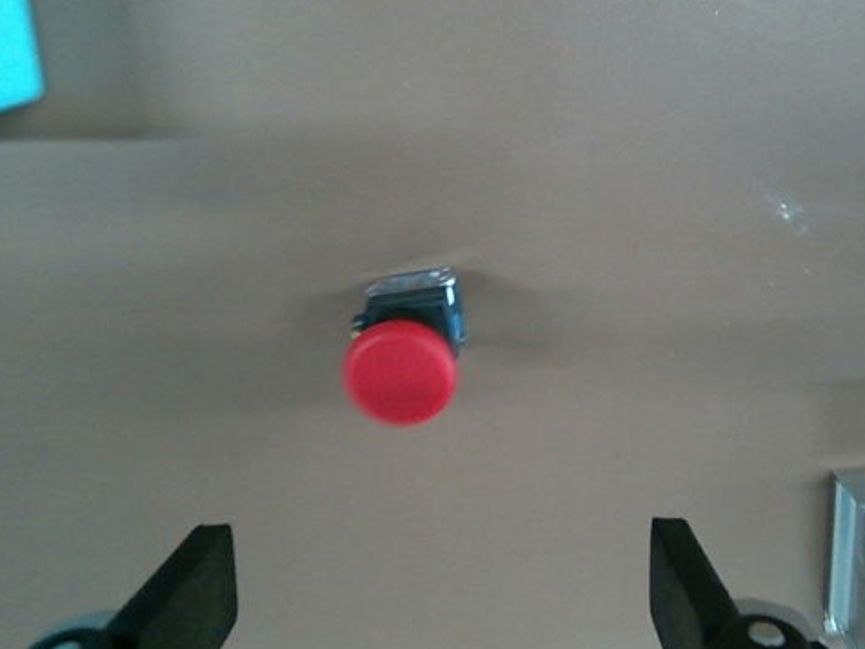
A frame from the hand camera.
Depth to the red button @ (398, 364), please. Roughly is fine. approximately 9 in
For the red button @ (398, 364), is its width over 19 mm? yes
